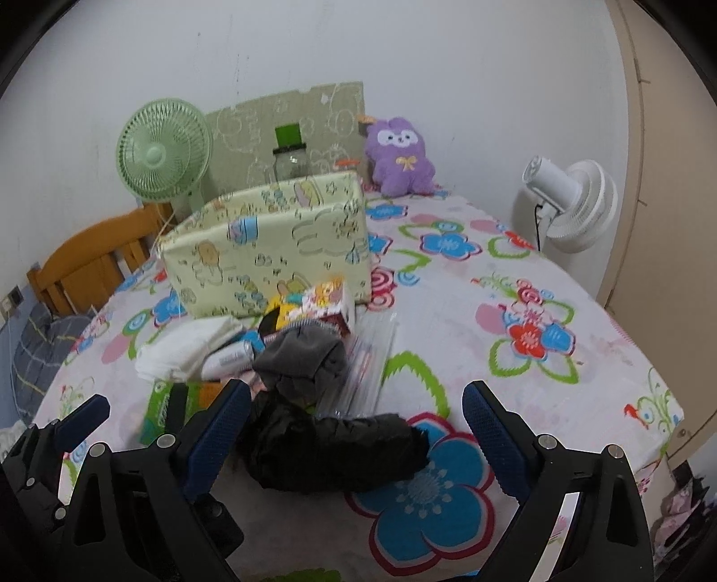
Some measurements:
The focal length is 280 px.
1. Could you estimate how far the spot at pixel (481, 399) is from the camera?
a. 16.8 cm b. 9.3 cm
b
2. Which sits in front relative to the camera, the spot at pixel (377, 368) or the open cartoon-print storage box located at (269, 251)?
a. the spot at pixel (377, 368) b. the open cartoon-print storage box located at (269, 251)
a
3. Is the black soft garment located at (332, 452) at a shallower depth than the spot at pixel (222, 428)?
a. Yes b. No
b
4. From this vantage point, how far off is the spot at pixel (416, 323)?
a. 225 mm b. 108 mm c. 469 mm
a
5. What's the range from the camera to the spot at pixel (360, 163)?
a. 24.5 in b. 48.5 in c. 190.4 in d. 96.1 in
a
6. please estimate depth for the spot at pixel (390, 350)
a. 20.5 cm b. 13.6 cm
a
